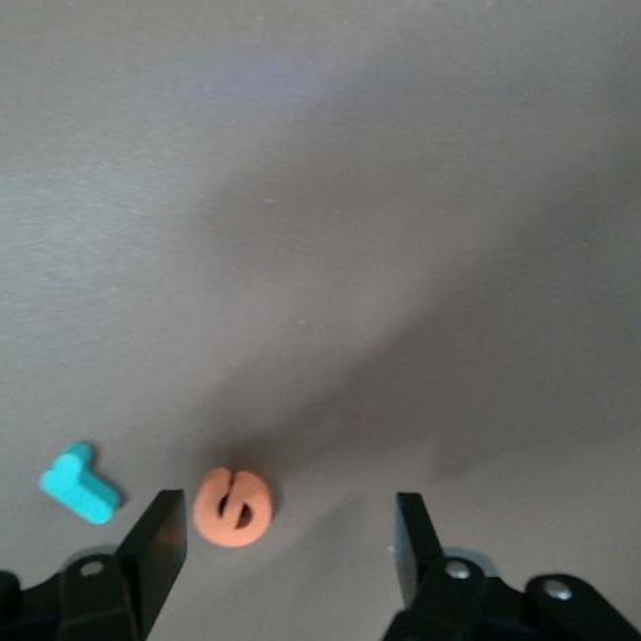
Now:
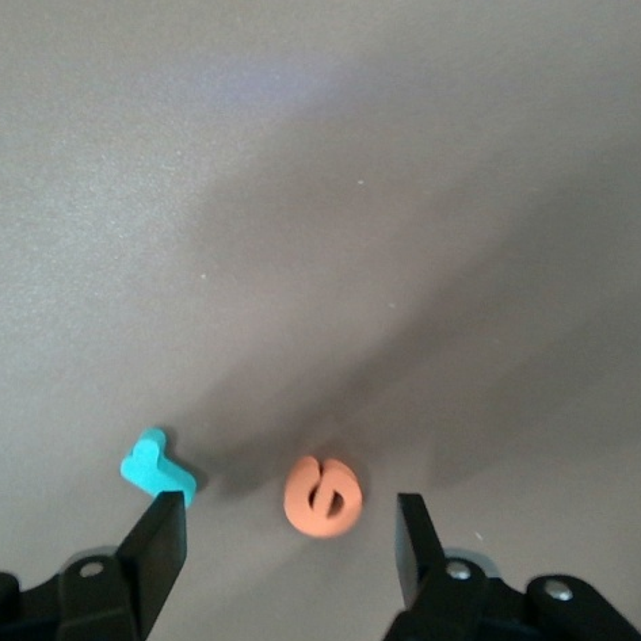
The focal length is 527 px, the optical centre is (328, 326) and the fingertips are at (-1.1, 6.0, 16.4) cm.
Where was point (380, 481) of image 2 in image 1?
[291, 493]
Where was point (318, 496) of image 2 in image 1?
[227, 508]
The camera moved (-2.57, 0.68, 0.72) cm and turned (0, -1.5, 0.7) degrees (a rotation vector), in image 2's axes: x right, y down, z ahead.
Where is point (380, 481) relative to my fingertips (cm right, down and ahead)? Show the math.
Same point in image 1: (291, 493)
Lens distortion: small
Without the rotation = (291, 493) rotated by (0, 1.5, -0.7) degrees = (307, 493)
Shift in x = 307 - 380 = -73 px
Pixels from centre = 307 - 328 = -21 px
Depth = (focal length * move right - pixels from centre * move ahead) / shift = (527 * (-2.57) - (-21) * 0.72) / (-73) = (-1354.39 - (-15.12)) / (-73) = -1339.27 / (-73) = 18.3 cm
Right of the camera = (x - centre x) * depth / focal length = (380 - 328) * 18.3 / 527 = 1.8 cm
Down from the camera = (y - centre y) * depth / focal length = (481 - 326) * 18.3 / 527 = 5.4 cm
From the fingertips = (right, down, depth) - fingertips = (1.8, 5.4, 18.3) - (-1.1, 6.0, 16.4) = (2.9, -0.6, 1.9) cm
If I closed now, would that point be between the fingertips? no
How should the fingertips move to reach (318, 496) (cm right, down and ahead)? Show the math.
Same point in image 1: (227, 508)
Lens distortion: small
Without the rotation = (227, 508) rotated by (0, 1.5, -0.7) degrees = (243, 508)
Shift in x = 243 - 318 = -75 px
Pixels from centre = 243 - 328 = -85 px
Depth = (focal length * move right - pixels from centre * move ahead) / shift = (527 * (-2.57) - (-85) * 0.72) / (-75) = (-1354.39 - (-61.2)) / (-75) = -1293.19 / (-75) = 17.2 cm
Right of the camera = (x - centre x) * depth / focal length = (318 - 328) * 17.2 / 527 = -0.3 cm
Down from the camera = (y - centre y) * depth / focal length = (496 - 326) * 17.2 / 527 = 5.5 cm
From the fingertips = (right, down, depth) - fingertips = (-0.3, 5.5, 17.2) - (-1.1, 6.0, 16.4) = (0.8, -0.5, 0.8) cm
If I closed now, would that point be between the fingertips? maybe
